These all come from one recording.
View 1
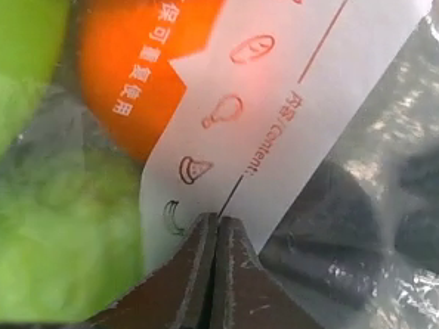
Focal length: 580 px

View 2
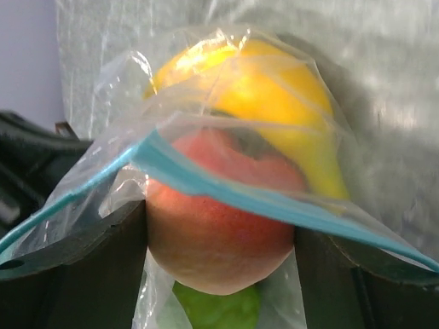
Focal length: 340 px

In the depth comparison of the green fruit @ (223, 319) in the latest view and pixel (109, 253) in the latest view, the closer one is pixel (109, 253) in the latest view.
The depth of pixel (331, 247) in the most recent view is 3.5in.
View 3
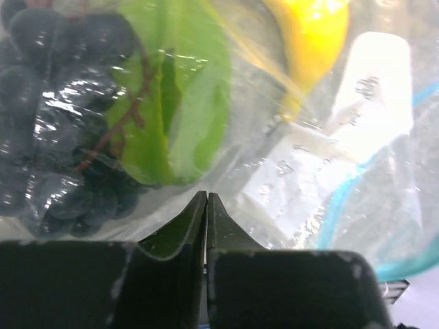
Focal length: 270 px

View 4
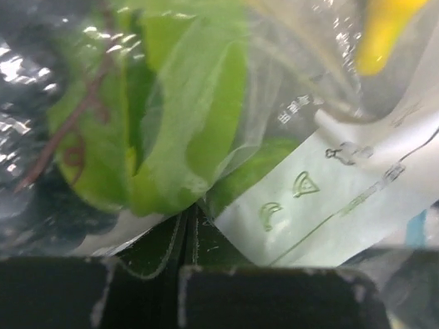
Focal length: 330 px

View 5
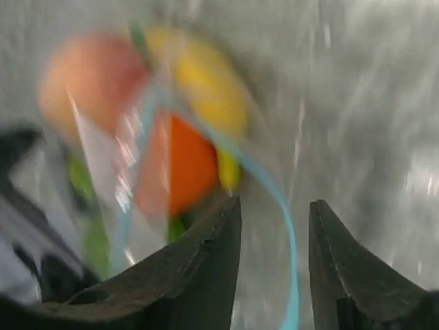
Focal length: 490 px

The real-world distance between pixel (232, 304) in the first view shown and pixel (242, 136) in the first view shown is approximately 1.8in.
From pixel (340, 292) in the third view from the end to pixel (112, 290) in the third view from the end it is 1.0in.
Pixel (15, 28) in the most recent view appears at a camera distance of 23.5in.
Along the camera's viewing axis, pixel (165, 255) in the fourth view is 3.2in out.
